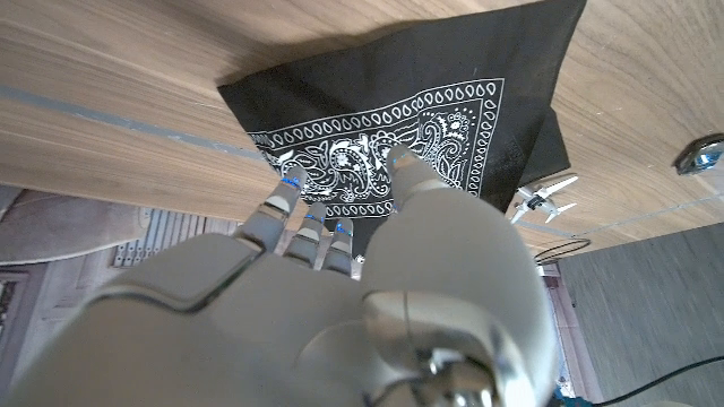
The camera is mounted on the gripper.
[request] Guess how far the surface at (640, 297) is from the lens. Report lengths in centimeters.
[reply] 155.4
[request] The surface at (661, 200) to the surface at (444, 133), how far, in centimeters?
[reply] 55.2
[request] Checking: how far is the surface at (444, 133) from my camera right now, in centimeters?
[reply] 25.2
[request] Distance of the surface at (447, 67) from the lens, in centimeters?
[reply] 22.4
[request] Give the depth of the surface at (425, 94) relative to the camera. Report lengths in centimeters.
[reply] 23.0
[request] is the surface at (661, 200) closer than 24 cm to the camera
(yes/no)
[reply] no
